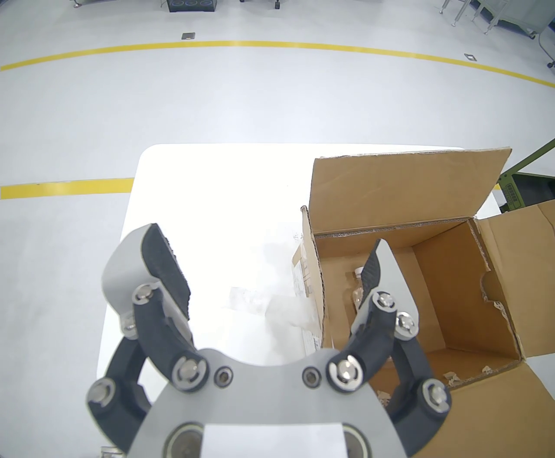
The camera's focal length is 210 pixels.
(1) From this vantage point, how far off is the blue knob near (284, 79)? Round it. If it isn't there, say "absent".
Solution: absent
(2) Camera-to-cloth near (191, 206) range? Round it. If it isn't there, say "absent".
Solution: absent
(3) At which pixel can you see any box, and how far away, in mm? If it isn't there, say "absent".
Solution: (432, 207), 316 millimetres
